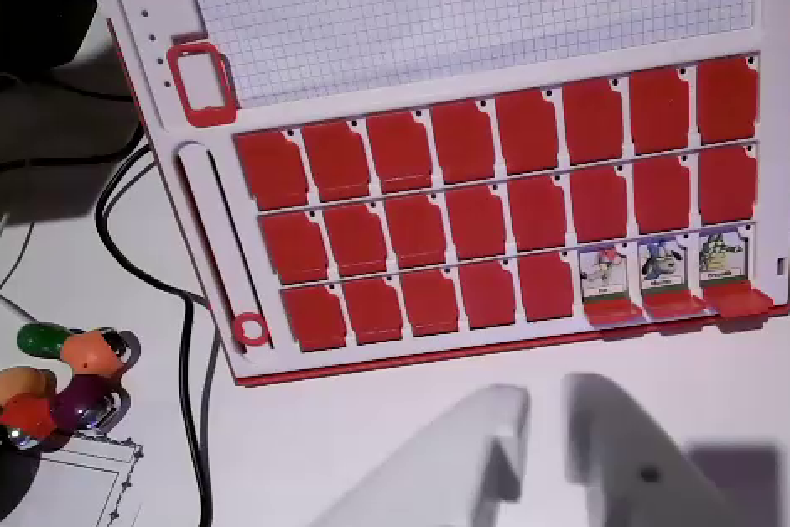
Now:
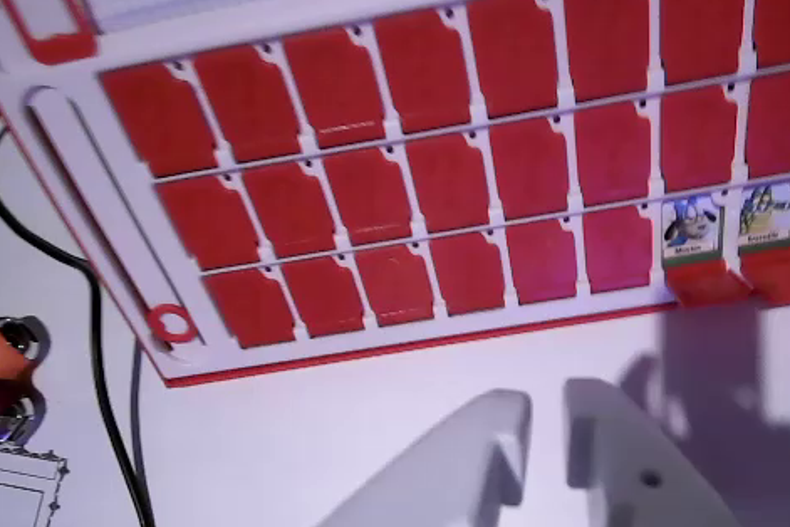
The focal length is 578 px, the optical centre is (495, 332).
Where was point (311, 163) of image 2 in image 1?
[374, 204]
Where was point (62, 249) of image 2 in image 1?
[160, 280]
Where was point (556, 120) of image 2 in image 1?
[556, 177]
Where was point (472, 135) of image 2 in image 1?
[494, 186]
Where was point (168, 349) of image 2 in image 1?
[243, 352]
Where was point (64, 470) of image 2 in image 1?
[139, 455]
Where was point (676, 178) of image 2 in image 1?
[647, 223]
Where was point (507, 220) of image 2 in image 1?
[518, 252]
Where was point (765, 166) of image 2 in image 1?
[715, 216]
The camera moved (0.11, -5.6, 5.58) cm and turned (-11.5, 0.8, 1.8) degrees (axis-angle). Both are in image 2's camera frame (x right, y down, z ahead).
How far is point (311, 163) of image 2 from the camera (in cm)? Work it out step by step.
Same point in image 1: (374, 204)
Lens distortion: small
With the camera's turn undone = (374, 204) rotated by (11.5, -0.8, -1.8) degrees = (351, 79)
Disparity in y = 79 − 163 = -84 px
Pixels from centre = 79 − 332 = -253 px
Depth = (focal length × move down − pixels from centre × move ahead) ÷ disparity = (578 × (-5.6) − (-253) × 5.58) ÷ (-84) = (-3236.8 − (-1411.74)) ÷ (-84) = -1825.06 ÷ (-84) = 21.7 cm
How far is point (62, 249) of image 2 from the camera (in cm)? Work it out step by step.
Same point in image 1: (160, 280)
Lens distortion: small
With the camera's turn undone = (160, 280) rotated by (11.5, -0.8, -1.8) degrees = (133, 170)
Disparity in y = 170 − 249 = -79 px
Pixels from centre = 170 − 332 = -162 px
Depth = (focal length × move down − pixels from centre × move ahead) ÷ disparity = (578 × (-5.6) − (-162) × 5.58) ÷ (-79) = (-3236.8 − (-903.96)) ÷ (-79) = -2332.84 ÷ (-79) = 29.5 cm
